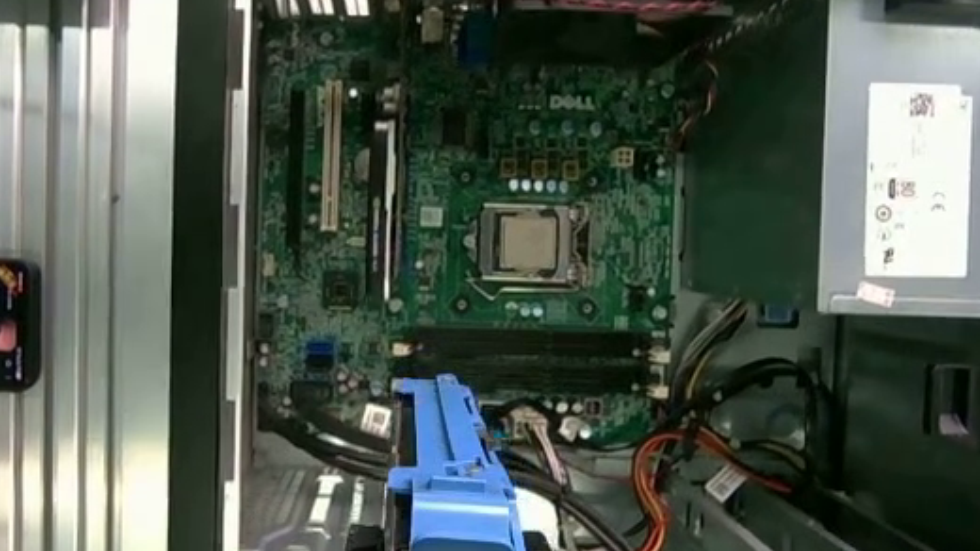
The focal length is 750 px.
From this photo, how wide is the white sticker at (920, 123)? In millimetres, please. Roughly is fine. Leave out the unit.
42
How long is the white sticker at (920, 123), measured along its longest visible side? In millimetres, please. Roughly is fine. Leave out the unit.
77
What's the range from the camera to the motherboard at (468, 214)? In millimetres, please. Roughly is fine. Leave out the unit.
438
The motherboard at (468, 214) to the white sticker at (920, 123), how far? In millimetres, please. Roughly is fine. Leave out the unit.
223
